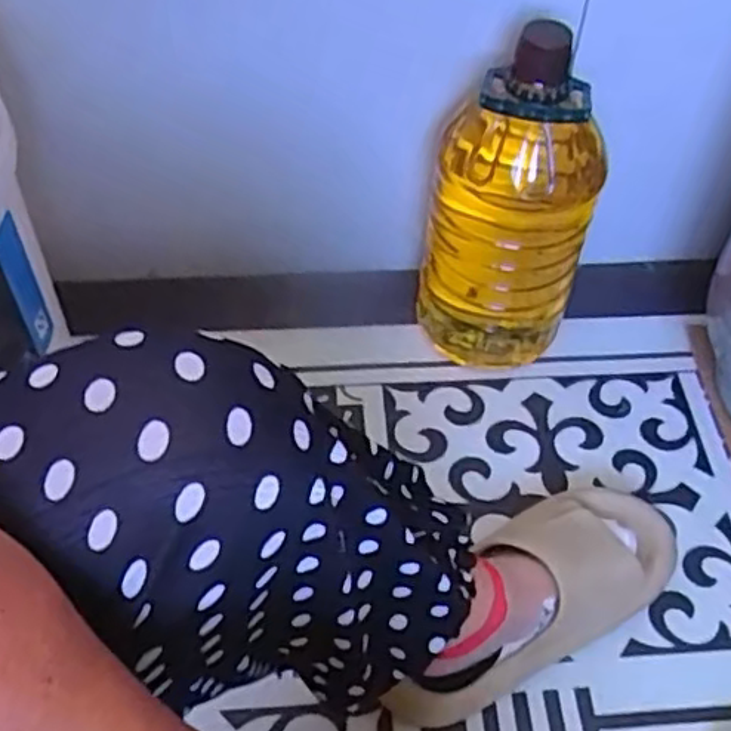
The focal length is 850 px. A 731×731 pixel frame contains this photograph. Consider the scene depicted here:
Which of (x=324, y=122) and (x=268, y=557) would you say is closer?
(x=268, y=557)

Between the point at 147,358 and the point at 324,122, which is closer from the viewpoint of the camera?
the point at 147,358

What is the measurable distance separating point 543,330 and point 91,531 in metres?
0.640

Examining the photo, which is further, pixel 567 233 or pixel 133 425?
pixel 567 233

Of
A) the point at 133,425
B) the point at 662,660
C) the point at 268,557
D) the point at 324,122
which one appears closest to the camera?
the point at 133,425

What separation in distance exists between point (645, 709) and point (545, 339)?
381 mm

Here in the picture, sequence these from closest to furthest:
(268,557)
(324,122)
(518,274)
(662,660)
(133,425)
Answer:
1. (133,425)
2. (268,557)
3. (662,660)
4. (518,274)
5. (324,122)

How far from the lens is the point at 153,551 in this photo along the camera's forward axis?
13.84 inches

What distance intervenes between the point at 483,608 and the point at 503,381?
0.340 m

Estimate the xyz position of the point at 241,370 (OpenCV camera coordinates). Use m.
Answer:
(-0.054, 0.003, 0.378)

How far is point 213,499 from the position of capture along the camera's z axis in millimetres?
353

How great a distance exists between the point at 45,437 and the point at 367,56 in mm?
630

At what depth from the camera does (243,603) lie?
41.3 centimetres

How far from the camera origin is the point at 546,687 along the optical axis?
713 millimetres

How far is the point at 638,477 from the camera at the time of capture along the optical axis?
841 millimetres

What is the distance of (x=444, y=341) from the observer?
36.41 inches

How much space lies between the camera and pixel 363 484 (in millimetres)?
442

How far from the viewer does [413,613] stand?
531 mm

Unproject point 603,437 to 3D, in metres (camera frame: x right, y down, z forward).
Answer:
(0.244, 0.075, 0.866)

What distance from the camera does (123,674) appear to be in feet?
1.050

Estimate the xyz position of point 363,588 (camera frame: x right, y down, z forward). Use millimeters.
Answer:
(-1, 133, 503)

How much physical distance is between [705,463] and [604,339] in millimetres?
177

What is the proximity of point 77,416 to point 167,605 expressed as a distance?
92mm
